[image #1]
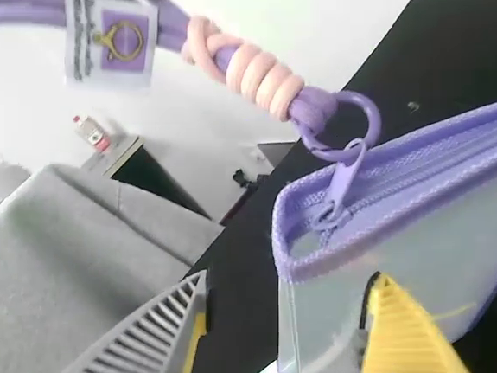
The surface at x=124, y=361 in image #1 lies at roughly 8cm from the camera.
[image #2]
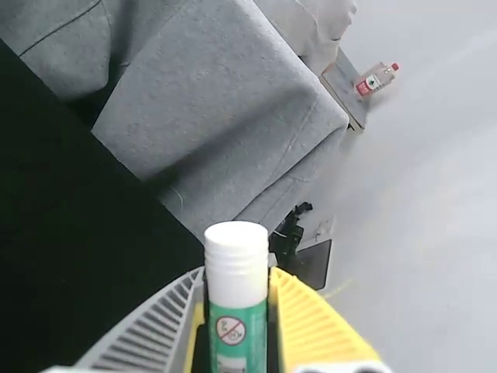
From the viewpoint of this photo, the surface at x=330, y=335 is 9cm away.
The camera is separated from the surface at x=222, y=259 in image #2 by 11cm.
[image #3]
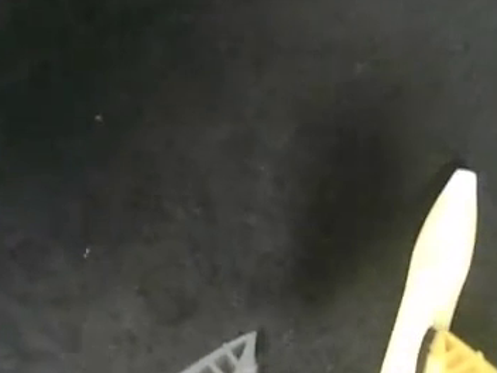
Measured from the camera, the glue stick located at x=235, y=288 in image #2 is 11cm away.
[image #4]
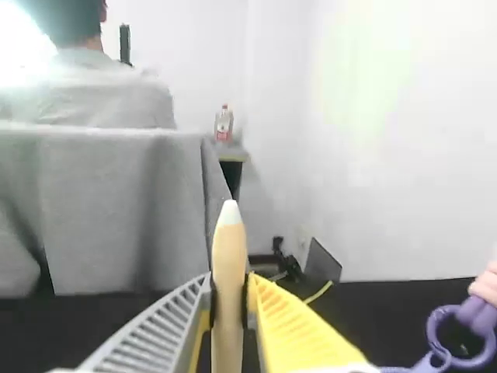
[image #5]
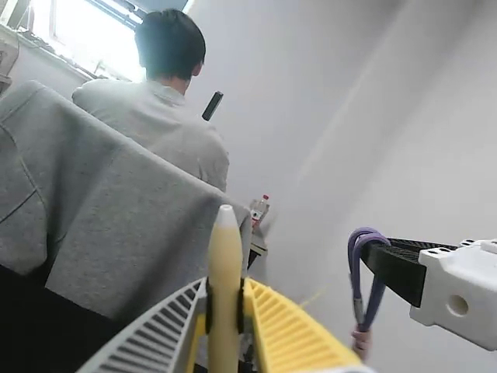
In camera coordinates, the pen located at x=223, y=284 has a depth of 12cm.
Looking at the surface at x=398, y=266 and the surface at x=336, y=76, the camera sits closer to the surface at x=398, y=266.
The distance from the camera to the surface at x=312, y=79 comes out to 223cm.
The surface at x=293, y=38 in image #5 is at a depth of 223cm.
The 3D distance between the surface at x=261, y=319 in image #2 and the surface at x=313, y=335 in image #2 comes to 3cm.
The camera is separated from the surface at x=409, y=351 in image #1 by 9cm.
